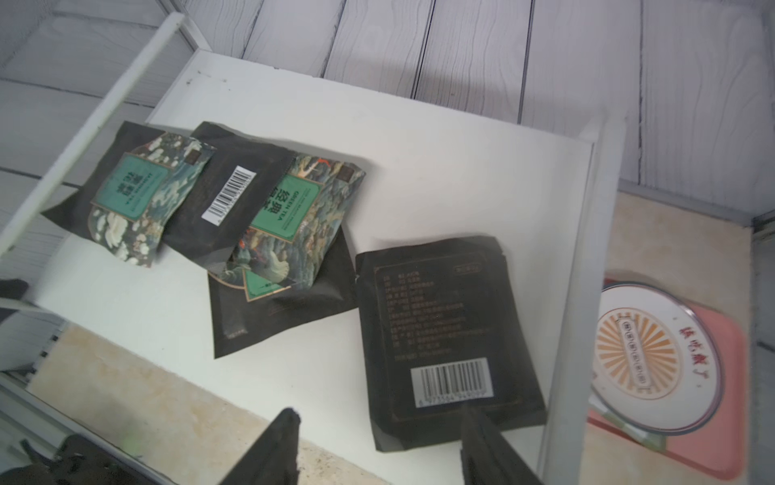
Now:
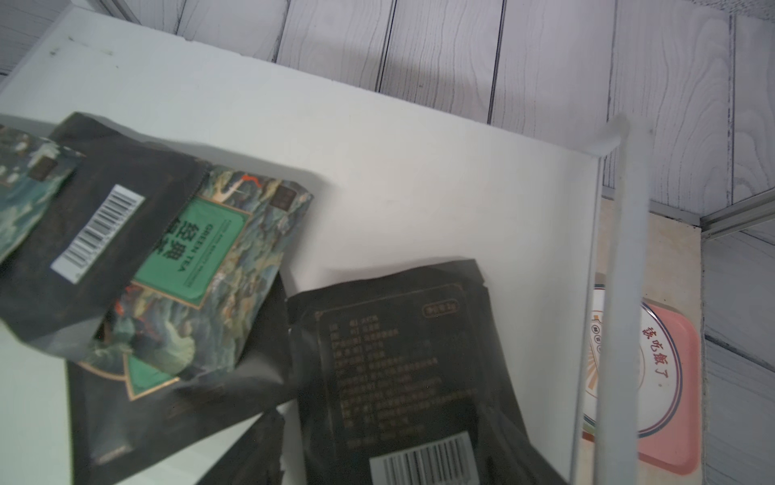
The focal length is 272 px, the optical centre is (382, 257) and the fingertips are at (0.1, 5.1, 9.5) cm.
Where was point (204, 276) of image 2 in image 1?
[294, 223]
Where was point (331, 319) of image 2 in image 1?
[385, 273]
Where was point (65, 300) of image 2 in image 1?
[212, 236]
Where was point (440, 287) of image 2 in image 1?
[466, 254]
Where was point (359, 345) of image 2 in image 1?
[405, 291]
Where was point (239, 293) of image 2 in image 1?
[316, 235]
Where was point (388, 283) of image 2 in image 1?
[426, 249]
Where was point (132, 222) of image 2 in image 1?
[249, 188]
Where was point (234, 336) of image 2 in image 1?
[313, 262]
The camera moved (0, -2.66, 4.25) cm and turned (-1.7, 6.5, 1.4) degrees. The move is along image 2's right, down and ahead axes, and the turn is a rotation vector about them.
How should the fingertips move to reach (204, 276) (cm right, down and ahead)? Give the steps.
Match in image 1: (294, 223)
Lens distortion: small
Corrected for the turn = (294, 223) rotated by (1.7, -6.5, -1.4) degrees = (257, 216)
Disparity in y = 216 - 276 = -60 px
Pixels from centre = 216 - 257 = -41 px
Depth = (focal length * move down - pixels from centre * move ahead) / disparity = (272 * (-2.66) - (-41) * 4.25) / (-60) = (-723.52 - (-174.25)) / (-60) = -549.27 / (-60) = 9.2 cm
Right of the camera = (x - centre x) * depth / focal length = (204 - 382) * 9.2 / 272 = -6.0 cm
Down from the camera = (y - centre y) * depth / focal length = (276 - 257) * 9.2 / 272 = 0.6 cm
From the fingertips = (right, down, depth) - fingertips = (-6.0, 0.6, 9.2) - (0.1, 5.1, 9.5) = (-6.1, -4.5, -0.3) cm
Would closing now pinch that exact spot? no
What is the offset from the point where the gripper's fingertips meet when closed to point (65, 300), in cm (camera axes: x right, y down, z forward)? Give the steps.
Match in image 1: (212, 236)
Lens distortion: small
Corrected for the turn = (212, 236) rotated by (1.7, -6.5, -1.4) degrees = (164, 231)
Disparity in x = 164 - 65 = 99 px
Pixels from centre = 164 - 382 = -218 px
Depth = (focal length * move right - pixels from centre * move ahead) / disparity = (272 * 0 - (-218) * 4.25) / 99 = (0 - (-926.5)) / 99 = 926.5 / 99 = 9.4 cm
Right of the camera ≈ -11.0 cm
Down from the camera ≈ 1.3 cm
From the fingertips = (right, down, depth) - fingertips = (-11.0, 1.3, 9.4) - (0.1, 5.1, 9.5) = (-11.1, -3.8, -0.1) cm
Would closing now pinch that exact spot? no
